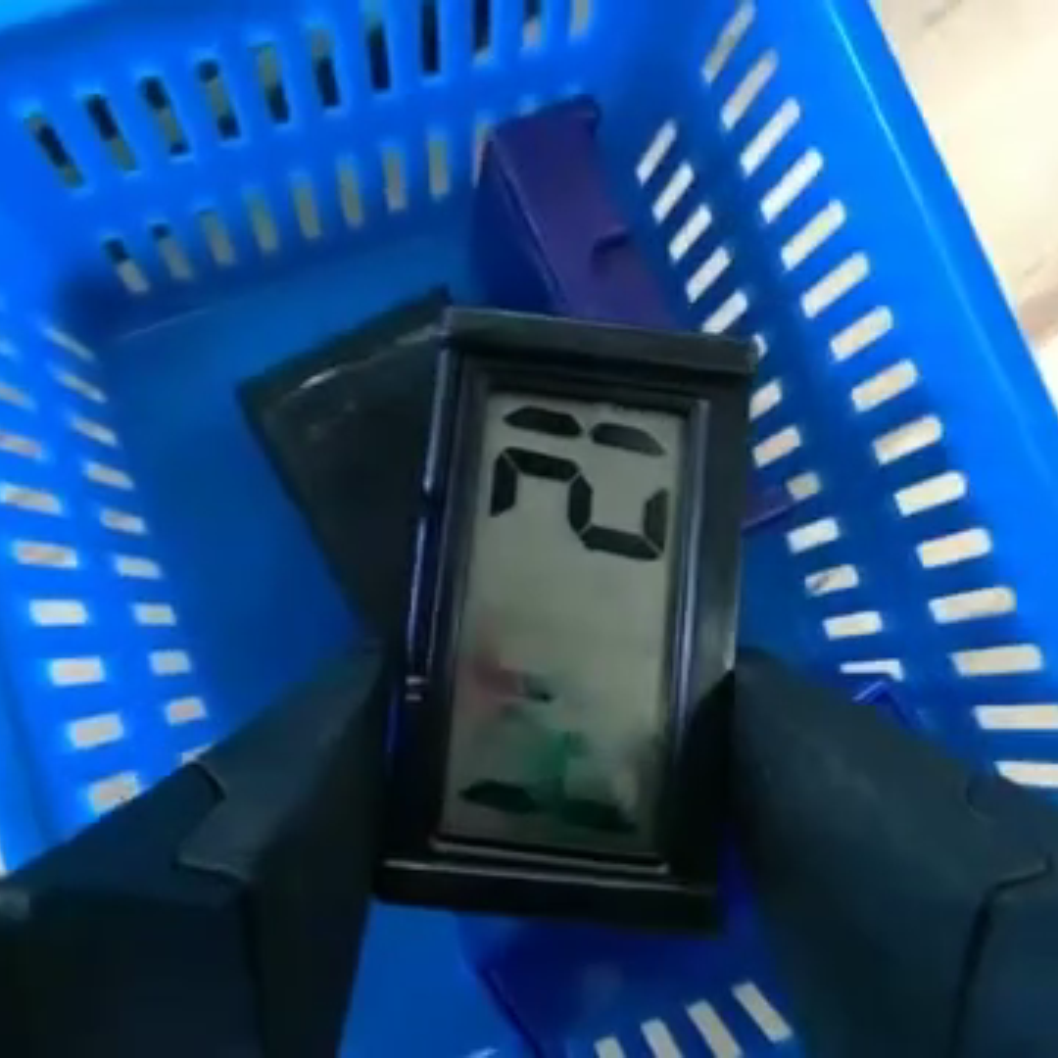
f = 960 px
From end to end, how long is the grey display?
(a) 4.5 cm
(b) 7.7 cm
a
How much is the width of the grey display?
2.1 cm.
